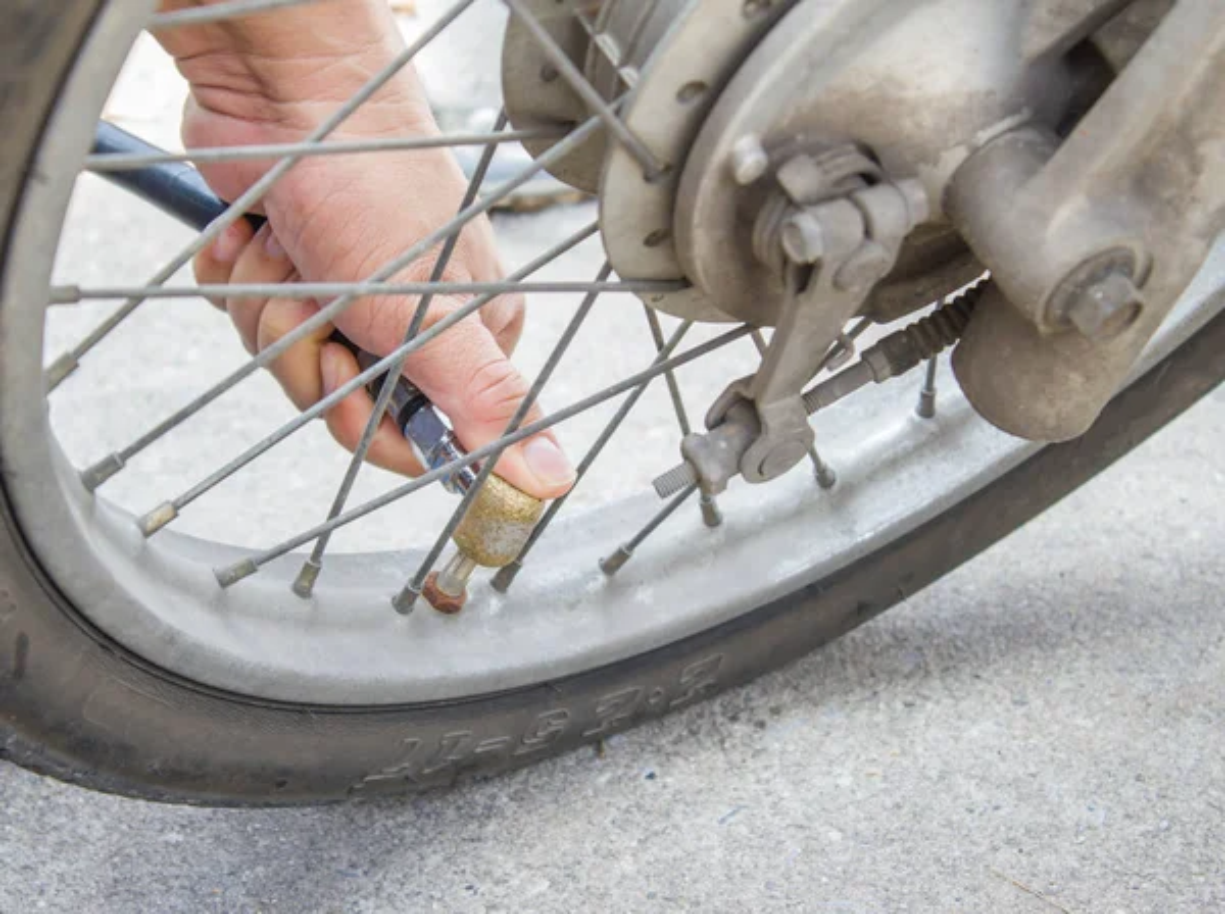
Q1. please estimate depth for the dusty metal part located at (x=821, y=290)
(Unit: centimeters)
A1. 61.3

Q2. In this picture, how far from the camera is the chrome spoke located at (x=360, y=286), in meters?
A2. 0.624

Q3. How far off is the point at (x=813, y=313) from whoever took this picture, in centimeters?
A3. 62.1

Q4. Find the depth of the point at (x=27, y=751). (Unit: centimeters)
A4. 64.6

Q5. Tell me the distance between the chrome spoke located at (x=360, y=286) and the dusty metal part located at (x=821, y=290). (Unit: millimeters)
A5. 116

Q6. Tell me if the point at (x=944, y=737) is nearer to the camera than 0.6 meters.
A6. no

